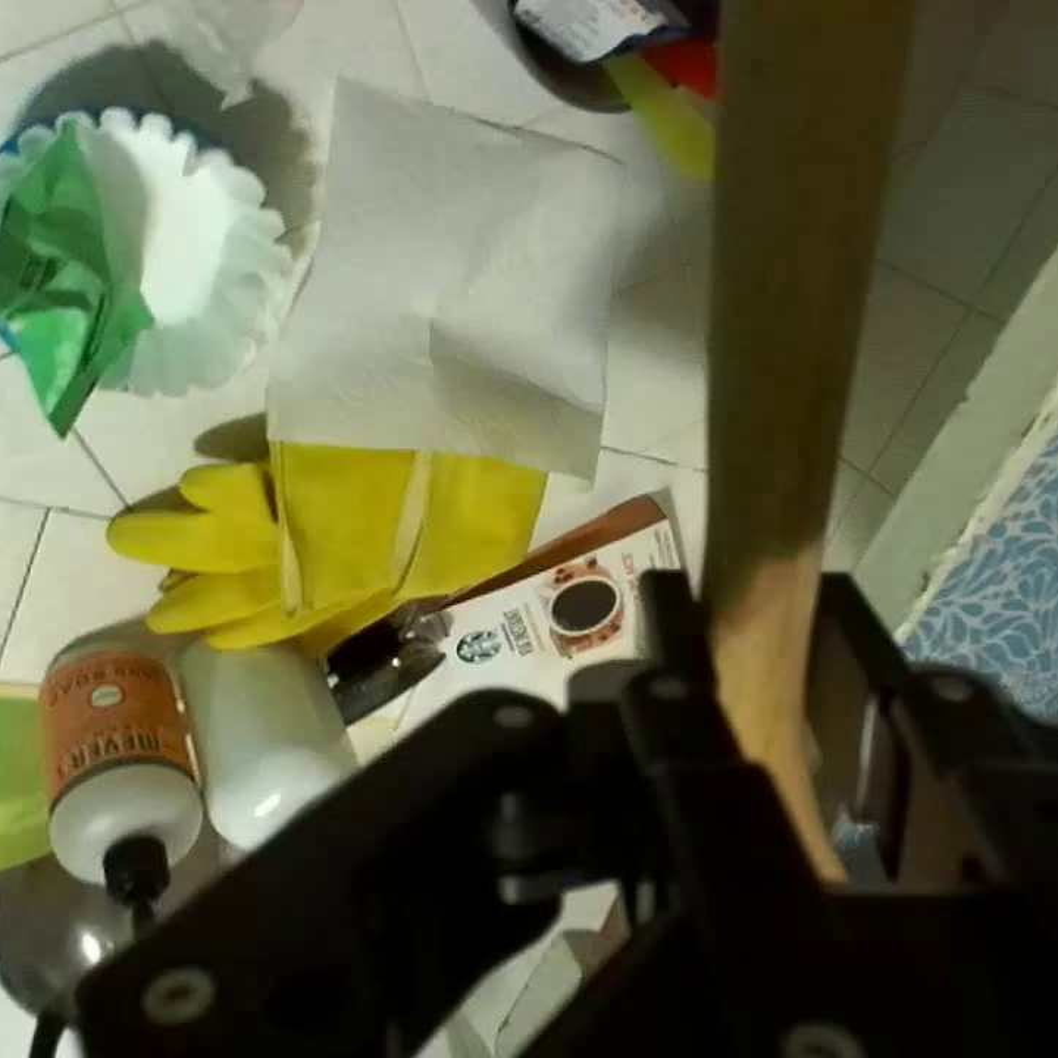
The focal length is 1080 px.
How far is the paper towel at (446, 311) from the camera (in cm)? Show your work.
Physical size ≈ 15.9 cm
Opposite edges: (430, 448), (470, 117)
Apparent size = √((470 - 430)² + (448 - 117)²) = 333 px
Distance = focal length × physical size / apparent size = 1080 × 15.9 / 333 = 51.6 cm
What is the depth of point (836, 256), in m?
0.114
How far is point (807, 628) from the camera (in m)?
0.138
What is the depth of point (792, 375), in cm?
11.9
